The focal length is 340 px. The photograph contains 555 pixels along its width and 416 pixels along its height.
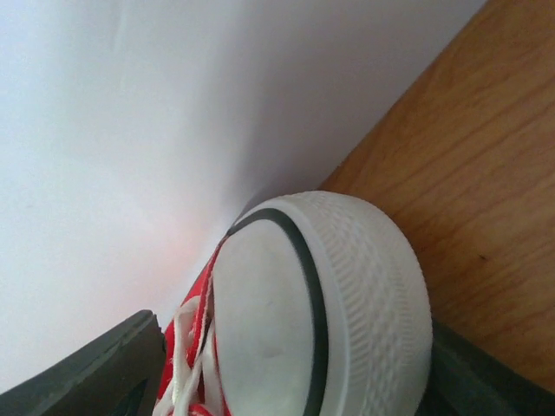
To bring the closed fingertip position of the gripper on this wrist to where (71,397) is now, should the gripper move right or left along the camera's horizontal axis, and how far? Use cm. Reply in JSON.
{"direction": "left", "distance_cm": 3.4}

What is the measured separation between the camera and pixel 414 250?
9.4 centimetres

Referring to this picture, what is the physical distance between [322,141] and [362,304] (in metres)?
0.060

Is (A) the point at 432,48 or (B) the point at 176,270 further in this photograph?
(B) the point at 176,270

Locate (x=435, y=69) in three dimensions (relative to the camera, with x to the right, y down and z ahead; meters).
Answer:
(0.045, -0.039, 0.096)

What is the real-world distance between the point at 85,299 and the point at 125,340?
3.95 inches

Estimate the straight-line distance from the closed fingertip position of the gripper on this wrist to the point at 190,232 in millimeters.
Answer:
57

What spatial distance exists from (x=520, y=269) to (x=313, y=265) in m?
0.046

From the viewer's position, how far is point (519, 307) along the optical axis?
0.242 feet

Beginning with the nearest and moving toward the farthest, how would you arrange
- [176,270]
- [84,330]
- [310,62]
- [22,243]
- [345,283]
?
1. [345,283]
2. [310,62]
3. [22,243]
4. [176,270]
5. [84,330]

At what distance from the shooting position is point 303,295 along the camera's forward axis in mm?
72

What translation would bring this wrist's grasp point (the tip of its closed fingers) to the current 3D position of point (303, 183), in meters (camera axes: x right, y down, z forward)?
(0.008, -0.043, 0.030)

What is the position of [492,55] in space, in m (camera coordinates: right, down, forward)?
(0.054, -0.038, 0.084)

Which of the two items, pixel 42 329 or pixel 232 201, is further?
pixel 42 329

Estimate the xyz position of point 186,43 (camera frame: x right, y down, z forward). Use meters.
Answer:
(-0.022, -0.040, 0.082)

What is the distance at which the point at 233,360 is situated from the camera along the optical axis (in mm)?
85

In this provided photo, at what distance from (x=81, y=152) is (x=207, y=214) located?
0.047 meters

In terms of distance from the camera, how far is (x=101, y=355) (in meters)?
0.064

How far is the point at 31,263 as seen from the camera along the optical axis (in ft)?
0.419

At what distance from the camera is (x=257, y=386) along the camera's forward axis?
0.256 ft

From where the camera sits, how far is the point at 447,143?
91 mm

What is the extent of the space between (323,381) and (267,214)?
1.60 inches

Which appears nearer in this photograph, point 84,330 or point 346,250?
point 346,250

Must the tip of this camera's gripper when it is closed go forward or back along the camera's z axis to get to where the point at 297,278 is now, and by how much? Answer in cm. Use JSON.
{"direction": "back", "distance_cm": 2.1}

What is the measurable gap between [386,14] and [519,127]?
0.042 m

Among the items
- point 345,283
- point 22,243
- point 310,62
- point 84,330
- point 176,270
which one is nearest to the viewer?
point 345,283

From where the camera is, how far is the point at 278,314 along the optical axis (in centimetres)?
7.7
